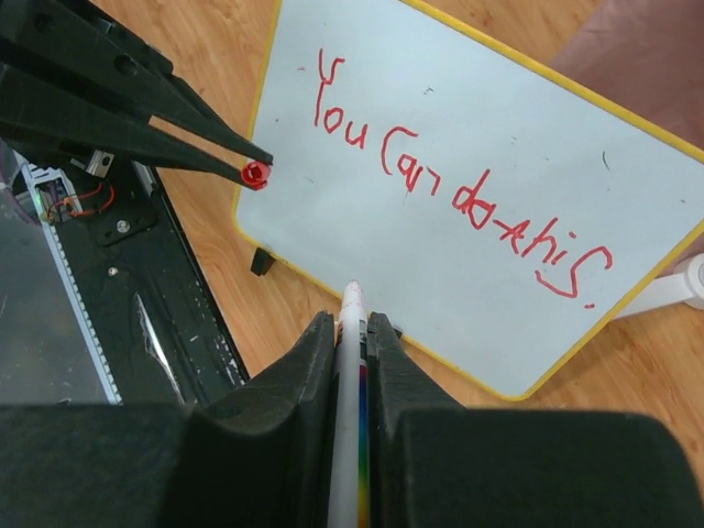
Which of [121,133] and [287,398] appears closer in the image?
[287,398]

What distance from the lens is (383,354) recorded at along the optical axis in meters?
0.106

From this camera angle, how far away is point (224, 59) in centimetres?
60.3

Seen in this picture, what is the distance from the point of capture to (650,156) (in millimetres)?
297

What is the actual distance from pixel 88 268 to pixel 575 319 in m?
0.495

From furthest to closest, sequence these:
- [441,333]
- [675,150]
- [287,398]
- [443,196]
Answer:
[441,333] > [443,196] > [675,150] > [287,398]

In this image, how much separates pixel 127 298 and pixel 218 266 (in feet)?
0.331

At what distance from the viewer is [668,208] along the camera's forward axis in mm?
308

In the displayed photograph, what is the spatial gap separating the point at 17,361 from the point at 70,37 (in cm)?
43.2

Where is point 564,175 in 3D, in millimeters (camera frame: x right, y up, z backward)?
(152, 63, -329)

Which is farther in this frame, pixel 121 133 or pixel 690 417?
pixel 690 417

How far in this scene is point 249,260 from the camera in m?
0.530

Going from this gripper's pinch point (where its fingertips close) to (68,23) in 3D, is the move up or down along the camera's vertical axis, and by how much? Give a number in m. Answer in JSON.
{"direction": "up", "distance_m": 0.115}

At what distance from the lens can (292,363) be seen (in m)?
0.101

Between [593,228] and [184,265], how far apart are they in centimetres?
41.1

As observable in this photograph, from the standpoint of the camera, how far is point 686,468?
31mm

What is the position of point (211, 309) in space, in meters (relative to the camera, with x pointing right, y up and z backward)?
(-0.150, -0.049, -0.517)

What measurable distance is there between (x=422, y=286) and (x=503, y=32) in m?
0.393

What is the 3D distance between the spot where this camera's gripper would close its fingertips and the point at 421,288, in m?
0.293

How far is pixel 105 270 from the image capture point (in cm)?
52.6

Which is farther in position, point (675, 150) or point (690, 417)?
point (690, 417)

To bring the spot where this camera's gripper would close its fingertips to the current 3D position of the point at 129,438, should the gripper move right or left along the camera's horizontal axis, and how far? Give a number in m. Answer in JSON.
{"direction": "left", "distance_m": 0.017}

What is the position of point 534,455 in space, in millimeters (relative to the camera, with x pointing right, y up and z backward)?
(13, -13, -32)

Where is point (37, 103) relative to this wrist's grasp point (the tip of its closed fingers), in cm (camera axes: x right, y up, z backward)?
(-12.8, 8.4, -4.7)

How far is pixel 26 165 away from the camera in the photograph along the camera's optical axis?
0.567 metres

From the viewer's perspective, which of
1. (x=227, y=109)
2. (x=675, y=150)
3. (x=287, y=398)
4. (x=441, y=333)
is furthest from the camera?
(x=227, y=109)

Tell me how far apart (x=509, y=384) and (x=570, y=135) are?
243 millimetres
